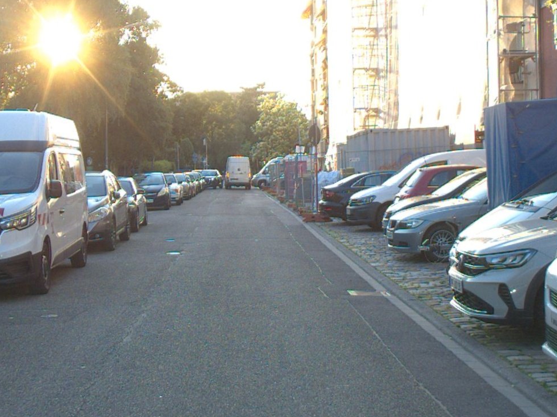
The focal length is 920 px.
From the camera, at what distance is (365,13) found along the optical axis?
48.2 metres

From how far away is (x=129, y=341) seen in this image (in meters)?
8.46

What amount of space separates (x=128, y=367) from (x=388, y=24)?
38.7m

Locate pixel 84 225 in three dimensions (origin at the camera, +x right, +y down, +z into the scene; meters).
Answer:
(-3.23, 0.27, 15.28)

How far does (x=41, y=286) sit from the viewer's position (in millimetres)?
11710

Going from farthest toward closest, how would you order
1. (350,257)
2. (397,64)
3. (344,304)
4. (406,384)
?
(397,64)
(350,257)
(344,304)
(406,384)

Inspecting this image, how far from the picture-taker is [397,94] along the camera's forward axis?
42.4m

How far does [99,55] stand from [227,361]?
38350 millimetres

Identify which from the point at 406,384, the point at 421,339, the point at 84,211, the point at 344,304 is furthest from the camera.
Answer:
the point at 84,211

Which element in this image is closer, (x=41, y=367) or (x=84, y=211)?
(x=41, y=367)

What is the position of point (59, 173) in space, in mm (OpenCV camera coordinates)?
(-3180, -482, 13253)

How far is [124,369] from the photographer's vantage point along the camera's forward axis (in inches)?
286

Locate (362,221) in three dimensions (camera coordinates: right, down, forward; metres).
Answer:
(2.06, 0.29, 22.81)

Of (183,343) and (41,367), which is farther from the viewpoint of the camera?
(183,343)

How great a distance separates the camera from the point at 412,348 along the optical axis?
847 cm

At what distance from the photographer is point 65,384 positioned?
6840 millimetres

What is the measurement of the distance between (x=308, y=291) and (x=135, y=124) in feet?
167

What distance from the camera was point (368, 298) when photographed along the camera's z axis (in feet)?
38.8

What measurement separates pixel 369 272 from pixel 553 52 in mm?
13923

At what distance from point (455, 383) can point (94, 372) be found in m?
2.76

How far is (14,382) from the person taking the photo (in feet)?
22.2

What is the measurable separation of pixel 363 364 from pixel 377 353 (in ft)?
1.88

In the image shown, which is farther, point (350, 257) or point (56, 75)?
point (56, 75)
